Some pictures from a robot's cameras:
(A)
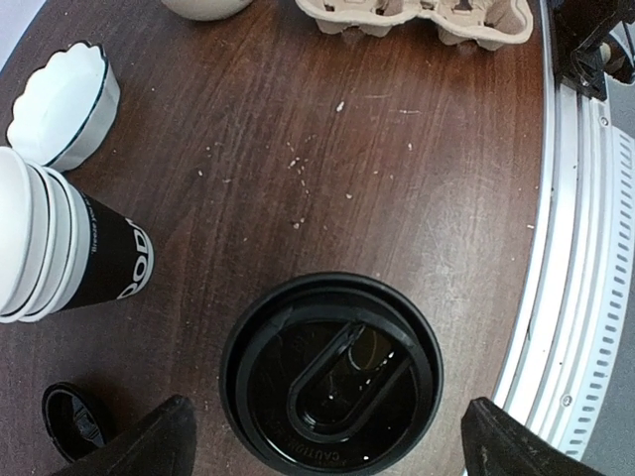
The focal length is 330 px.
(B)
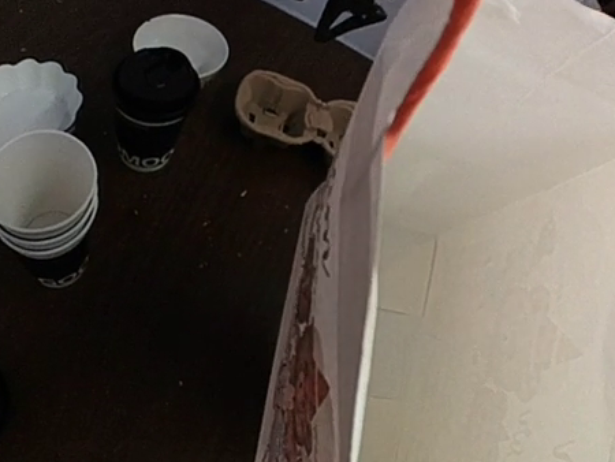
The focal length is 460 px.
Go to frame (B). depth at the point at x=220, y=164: 52.9 centimeters
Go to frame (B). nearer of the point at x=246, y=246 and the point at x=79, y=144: The point at x=79, y=144
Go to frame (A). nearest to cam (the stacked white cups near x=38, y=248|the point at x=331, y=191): The stacked white cups near x=38, y=248
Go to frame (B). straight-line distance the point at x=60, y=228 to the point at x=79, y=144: 6.8 centimeters
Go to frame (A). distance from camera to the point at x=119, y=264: 18.8 centimeters
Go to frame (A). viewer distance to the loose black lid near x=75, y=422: 22.2 centimeters
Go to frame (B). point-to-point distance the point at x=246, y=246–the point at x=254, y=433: 19.6 centimeters
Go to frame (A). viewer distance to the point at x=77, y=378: 23.2 centimeters
